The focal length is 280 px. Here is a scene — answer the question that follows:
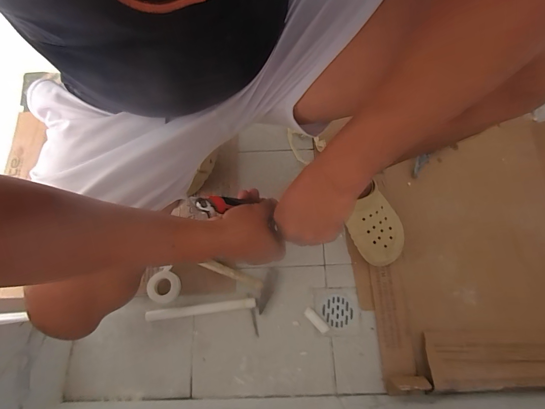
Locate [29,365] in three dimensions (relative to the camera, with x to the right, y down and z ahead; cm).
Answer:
(-42.8, 28.5, 50.2)

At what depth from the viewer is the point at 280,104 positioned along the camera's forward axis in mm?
395

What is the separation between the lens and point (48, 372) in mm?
547

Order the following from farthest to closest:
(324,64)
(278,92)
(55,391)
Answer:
1. (55,391)
2. (278,92)
3. (324,64)

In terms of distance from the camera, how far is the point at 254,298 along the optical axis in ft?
2.045

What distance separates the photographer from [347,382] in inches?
23.18

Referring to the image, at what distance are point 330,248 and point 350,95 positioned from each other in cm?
40.3

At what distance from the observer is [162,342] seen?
611 millimetres

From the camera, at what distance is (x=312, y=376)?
1.928ft

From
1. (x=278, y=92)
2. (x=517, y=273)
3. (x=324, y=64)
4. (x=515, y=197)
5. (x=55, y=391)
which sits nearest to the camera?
(x=324, y=64)

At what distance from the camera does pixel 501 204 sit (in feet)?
2.337

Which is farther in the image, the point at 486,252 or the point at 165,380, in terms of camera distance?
the point at 486,252

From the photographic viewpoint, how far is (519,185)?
28.71 inches

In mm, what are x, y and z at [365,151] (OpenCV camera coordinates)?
(83, -47, 256)

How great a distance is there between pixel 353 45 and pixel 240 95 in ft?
0.491

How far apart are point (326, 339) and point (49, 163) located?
0.589 meters

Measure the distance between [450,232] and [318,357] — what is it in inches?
16.79

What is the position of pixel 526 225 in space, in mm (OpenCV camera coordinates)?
(610, 50, 684)

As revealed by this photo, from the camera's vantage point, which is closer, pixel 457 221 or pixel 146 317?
pixel 146 317

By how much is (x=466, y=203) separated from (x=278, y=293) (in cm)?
52.7

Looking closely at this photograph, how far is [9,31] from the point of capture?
762mm

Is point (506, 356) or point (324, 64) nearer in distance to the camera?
point (324, 64)

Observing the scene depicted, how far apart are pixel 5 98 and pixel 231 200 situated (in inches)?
30.15
